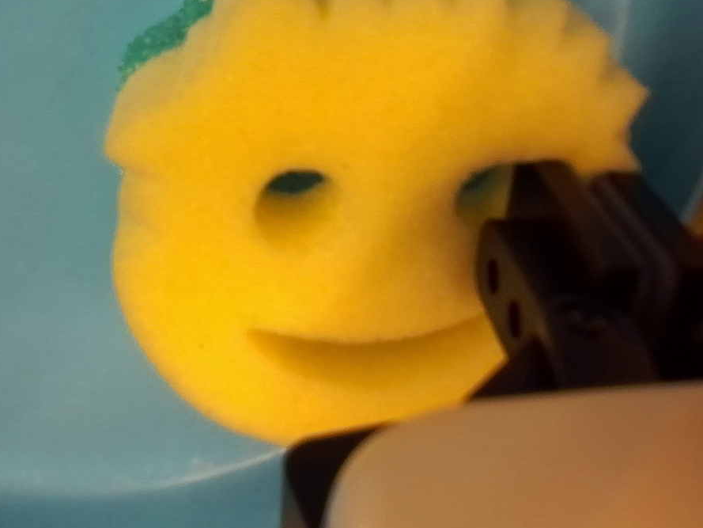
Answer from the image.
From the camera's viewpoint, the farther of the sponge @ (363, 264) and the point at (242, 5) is the sponge @ (363, 264).
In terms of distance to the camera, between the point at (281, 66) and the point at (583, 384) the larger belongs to the point at (281, 66).
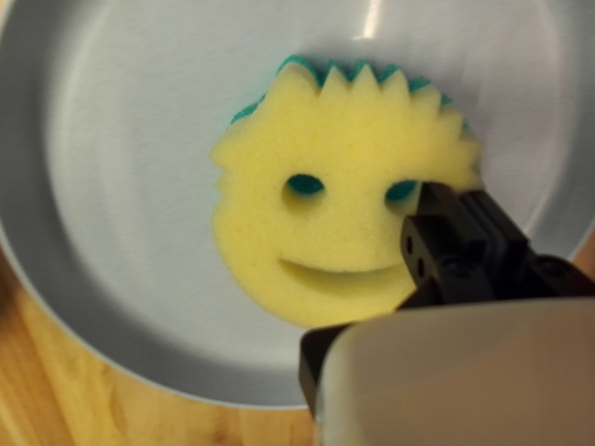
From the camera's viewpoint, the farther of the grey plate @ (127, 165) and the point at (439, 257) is the grey plate @ (127, 165).
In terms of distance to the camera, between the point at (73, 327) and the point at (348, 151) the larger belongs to the point at (73, 327).
